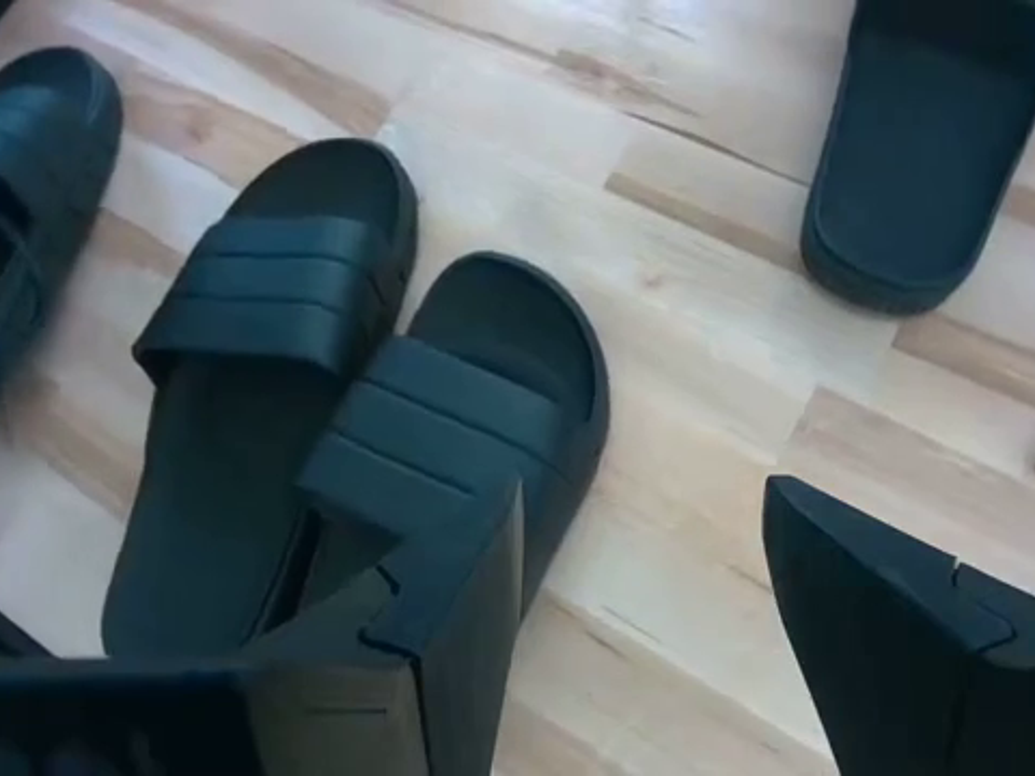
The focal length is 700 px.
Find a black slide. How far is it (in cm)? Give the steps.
Position in the image: (954, 63)
Edges: (832, 120), (1017, 165)
Span in pixels = sqrt((1017 - 832)**2 + (165 - 120)**2) = 190 px
Real span ~ 8.1 cm
Distance from the camera = focal length * real span / span in pixels = 700 * 8.1 / 190 = 29.8 cm
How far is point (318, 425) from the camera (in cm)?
29.9
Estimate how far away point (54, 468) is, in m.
0.35
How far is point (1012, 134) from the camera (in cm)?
30.4
